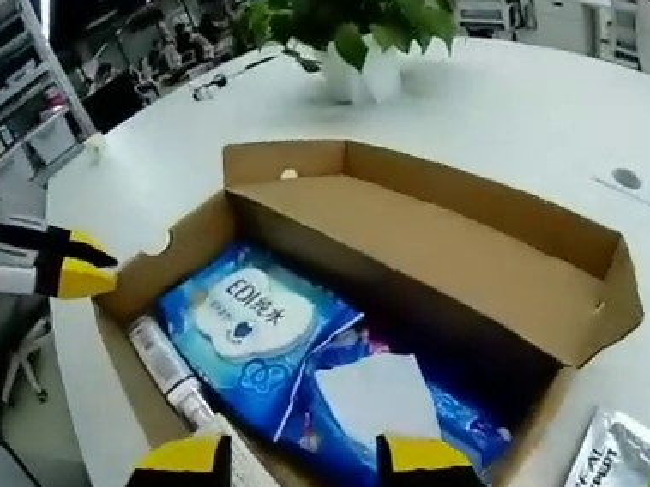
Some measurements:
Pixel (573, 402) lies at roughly 18 centimeters from the camera.
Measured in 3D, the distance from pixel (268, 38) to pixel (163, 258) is 44 centimeters.
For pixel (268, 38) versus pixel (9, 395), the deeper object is pixel (9, 395).
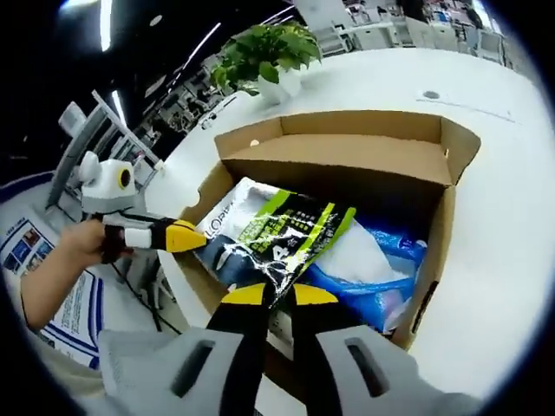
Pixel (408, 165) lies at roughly 11 centimeters from the camera.
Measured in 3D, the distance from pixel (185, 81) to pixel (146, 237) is 671 centimeters.
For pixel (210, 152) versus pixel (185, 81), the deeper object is pixel (185, 81).
